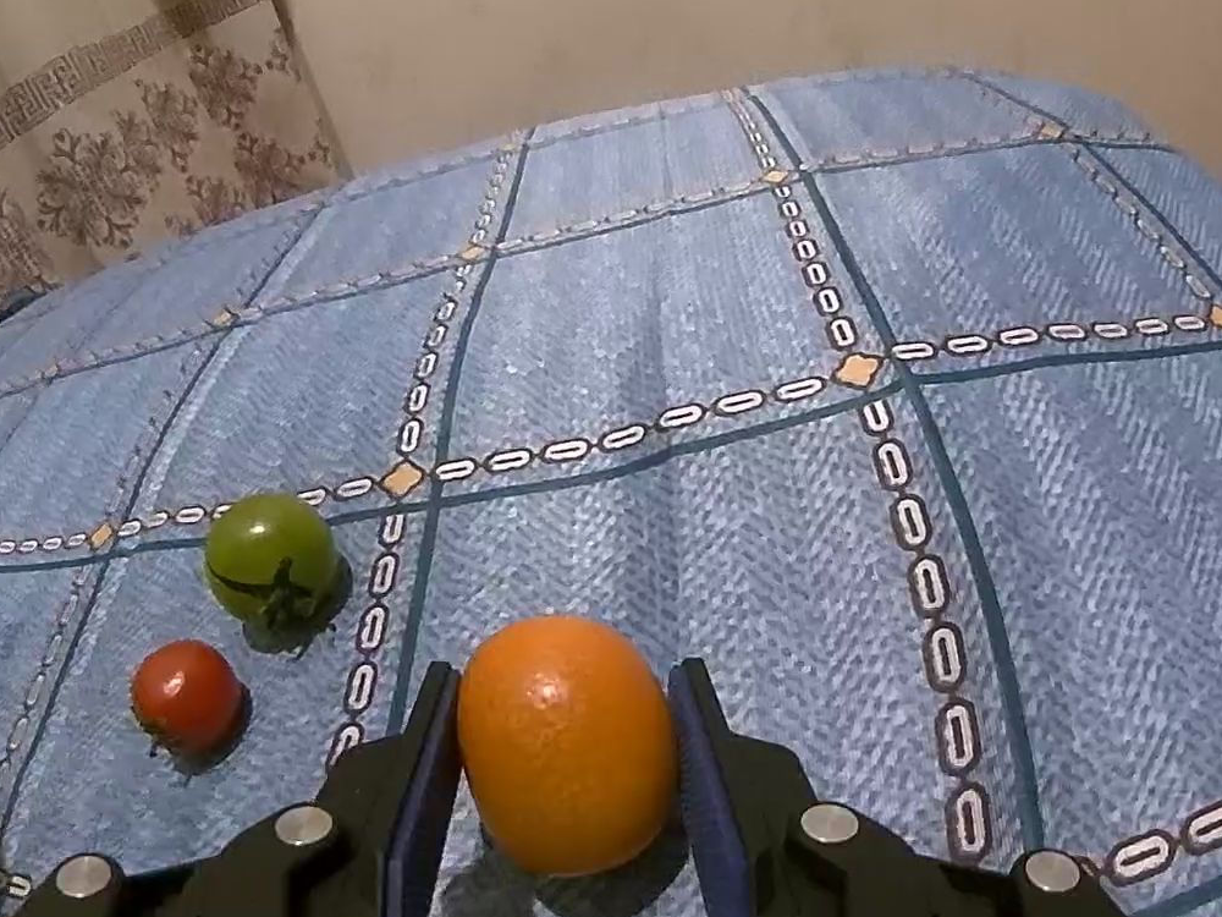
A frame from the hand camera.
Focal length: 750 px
Operator: Not the length, the width: how wide is the orange at x=562, y=712?
Robot: 30 mm
Operator: Could you estimate how far the green tomato at x=270, y=552 is from the camera?
Robot: 167 mm
Operator: In this image, which is closer: the blue patterned cloth or the orange at x=562, y=712?
Robot: The orange
